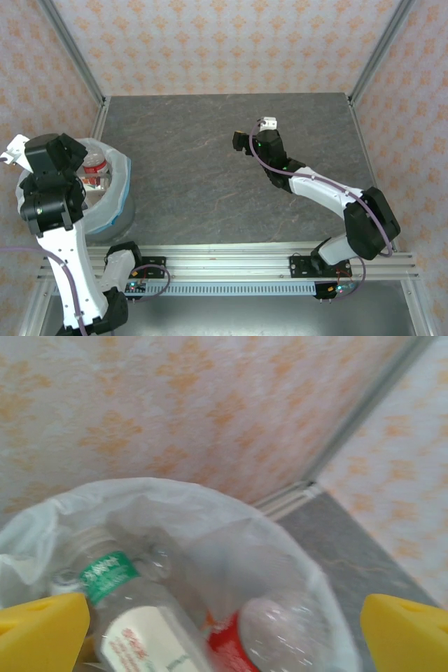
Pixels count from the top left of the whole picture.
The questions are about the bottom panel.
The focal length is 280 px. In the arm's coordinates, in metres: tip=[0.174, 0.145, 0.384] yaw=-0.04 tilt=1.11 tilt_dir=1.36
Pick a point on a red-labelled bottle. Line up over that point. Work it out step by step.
Red-labelled bottle: pixel (227, 651)
Where the gripper would land: (174, 651)
Gap right in the picture ≈ 0.043 m
Gap up in the picture ≈ 0.005 m
Picture right, in the arm's axes = (cos(yaw), sin(yaw)) = (cos(-0.04), sin(-0.04)) = (0.999, -0.040)
Picture up, in the arm's axes = (-sin(yaw), cos(yaw)) = (0.040, 0.999)
Move = gap right * picture right + gap up * picture up = 0.043 * (0.999, -0.040) + 0.005 * (0.040, 0.999) = (0.043, 0.003) m
New position = tip + move = (0.174, 0.145) + (0.043, 0.003) = (0.217, 0.148) m
Length of the move = sqrt(0.043^2 + 0.003^2) = 0.043 m
Lined up to begin with (within 0.02 m)? 0.043 >= 0.02, so no
